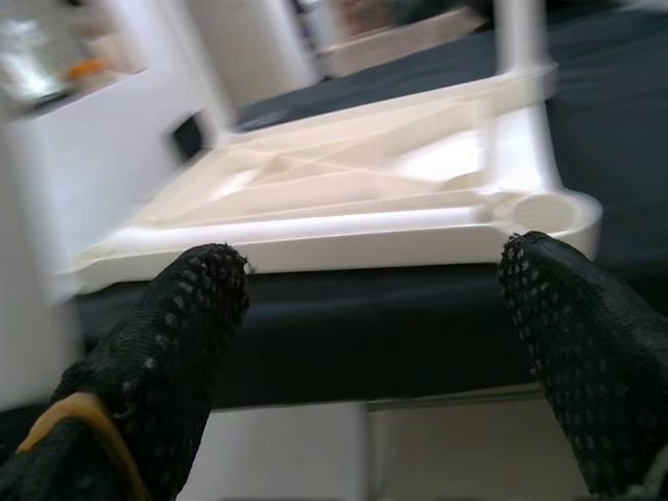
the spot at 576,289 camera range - 3 inches
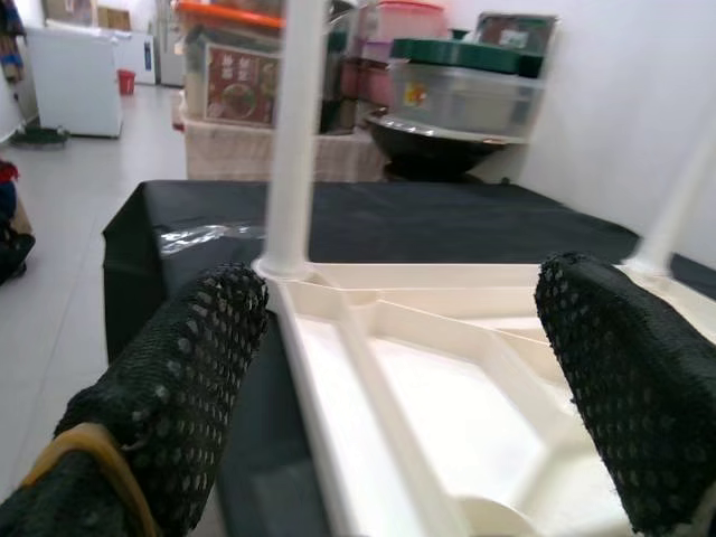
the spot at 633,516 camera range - 3 inches
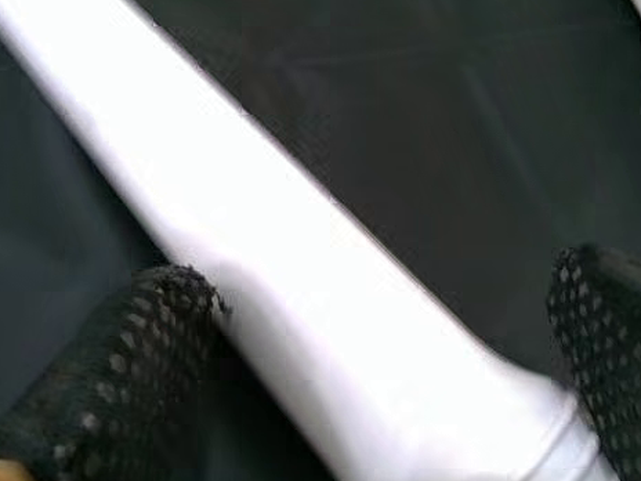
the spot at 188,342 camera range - 3 inches
